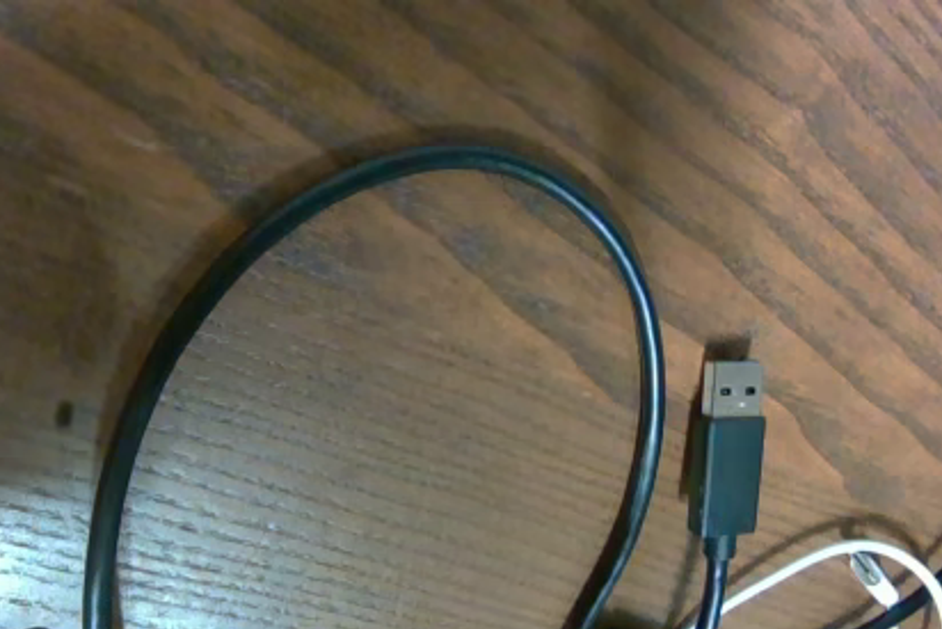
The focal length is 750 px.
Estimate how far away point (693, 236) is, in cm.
15.4
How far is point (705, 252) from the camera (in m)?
0.156
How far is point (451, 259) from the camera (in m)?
0.138
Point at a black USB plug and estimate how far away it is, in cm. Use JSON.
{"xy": [728, 438], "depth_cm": 16.4}
